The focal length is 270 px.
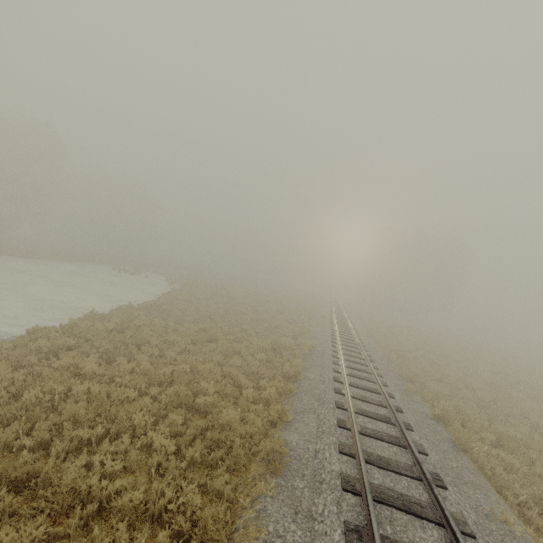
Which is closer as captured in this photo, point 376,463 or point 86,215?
point 376,463

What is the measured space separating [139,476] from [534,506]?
381 inches

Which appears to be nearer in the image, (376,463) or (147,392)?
(376,463)

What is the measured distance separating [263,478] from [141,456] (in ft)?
9.21

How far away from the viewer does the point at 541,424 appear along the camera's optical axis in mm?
12531

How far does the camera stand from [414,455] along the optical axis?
23.7ft

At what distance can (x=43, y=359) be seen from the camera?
30.6 ft

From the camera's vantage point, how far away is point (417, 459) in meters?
7.02

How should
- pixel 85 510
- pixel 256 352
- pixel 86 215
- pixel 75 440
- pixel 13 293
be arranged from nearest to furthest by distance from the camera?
pixel 85 510
pixel 75 440
pixel 256 352
pixel 13 293
pixel 86 215

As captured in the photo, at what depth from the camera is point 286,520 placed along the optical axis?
4820 millimetres

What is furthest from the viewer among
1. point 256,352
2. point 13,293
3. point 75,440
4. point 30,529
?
point 13,293

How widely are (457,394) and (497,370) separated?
482 inches

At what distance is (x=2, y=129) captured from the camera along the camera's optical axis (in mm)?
34531

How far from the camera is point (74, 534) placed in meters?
4.29

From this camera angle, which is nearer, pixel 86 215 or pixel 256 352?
pixel 256 352

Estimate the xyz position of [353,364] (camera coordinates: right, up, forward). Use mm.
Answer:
(4436, -5034, 14711)

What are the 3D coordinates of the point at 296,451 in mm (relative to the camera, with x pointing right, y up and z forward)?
(621, -4475, 6738)

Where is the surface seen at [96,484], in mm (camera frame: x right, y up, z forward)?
(-3118, -3798, 4832)
